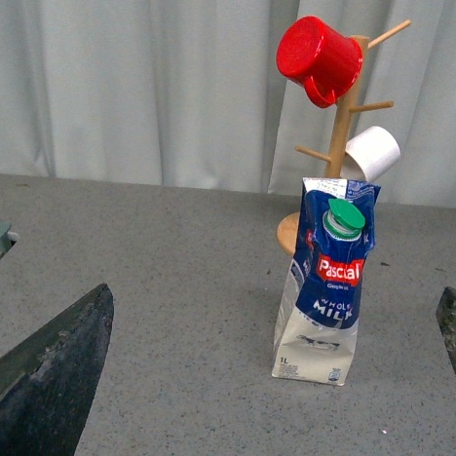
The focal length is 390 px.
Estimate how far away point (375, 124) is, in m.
0.631
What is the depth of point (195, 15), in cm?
57.1
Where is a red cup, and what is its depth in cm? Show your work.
Position in the image: (322, 60)
Opposite edges: (289, 29), (350, 87)
Apparent size = sqrt((350 - 289)^2 + (87 - 29)^2) = 84 px
True size ≈ 9.1 cm
Distance = focal length * true size / apparent size = 390 * 9.1 / 84 = 42.2 cm
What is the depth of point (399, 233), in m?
0.640
